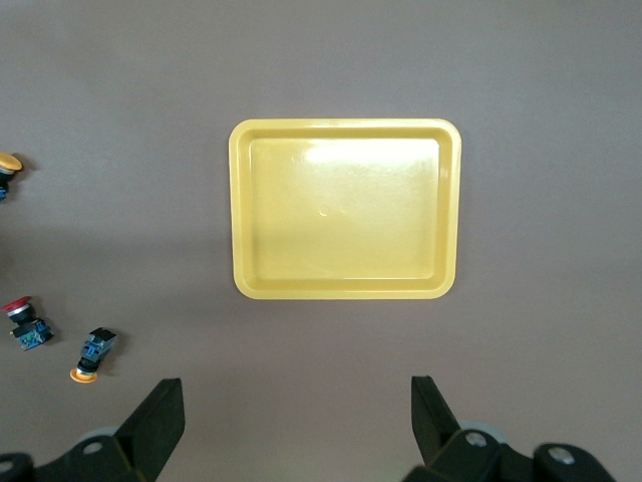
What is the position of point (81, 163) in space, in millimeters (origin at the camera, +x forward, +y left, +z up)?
(591, 371, 122)

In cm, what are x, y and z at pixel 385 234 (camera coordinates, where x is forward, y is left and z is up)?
(59.9, -9.6, 1.3)

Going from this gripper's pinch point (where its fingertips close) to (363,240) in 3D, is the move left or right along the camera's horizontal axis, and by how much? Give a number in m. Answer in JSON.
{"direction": "right", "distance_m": 0.073}

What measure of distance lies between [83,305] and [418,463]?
618mm

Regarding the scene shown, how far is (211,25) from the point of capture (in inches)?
21.92

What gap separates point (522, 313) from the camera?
0.61 m

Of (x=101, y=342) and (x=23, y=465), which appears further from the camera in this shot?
(x=101, y=342)

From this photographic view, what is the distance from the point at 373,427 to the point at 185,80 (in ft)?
2.05

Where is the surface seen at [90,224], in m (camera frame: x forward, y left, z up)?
(0.606, 0.366, 0.029)

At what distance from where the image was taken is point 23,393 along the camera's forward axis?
0.65 metres

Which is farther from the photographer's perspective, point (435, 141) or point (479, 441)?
point (435, 141)

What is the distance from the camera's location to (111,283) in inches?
24.41

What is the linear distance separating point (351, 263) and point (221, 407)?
0.33 meters

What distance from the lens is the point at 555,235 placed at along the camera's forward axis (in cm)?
59.4

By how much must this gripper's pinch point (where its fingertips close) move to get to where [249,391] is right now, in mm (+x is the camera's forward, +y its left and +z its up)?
(480, 112, -187)

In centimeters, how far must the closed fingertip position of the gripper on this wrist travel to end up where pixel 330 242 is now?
44.3

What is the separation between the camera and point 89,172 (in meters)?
0.59

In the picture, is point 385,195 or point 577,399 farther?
point 577,399

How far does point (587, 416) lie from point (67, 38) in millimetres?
1006

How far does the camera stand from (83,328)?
0.63 metres

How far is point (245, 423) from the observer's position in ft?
2.14

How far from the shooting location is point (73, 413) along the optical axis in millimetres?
657

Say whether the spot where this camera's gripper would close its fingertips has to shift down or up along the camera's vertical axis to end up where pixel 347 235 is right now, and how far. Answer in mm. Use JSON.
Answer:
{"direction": "up", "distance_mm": 71}

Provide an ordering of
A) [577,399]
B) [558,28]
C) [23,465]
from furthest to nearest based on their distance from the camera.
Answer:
1. [577,399]
2. [558,28]
3. [23,465]

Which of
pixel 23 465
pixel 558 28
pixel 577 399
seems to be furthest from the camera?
pixel 577 399

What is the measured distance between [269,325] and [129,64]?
447mm

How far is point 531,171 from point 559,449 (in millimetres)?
569
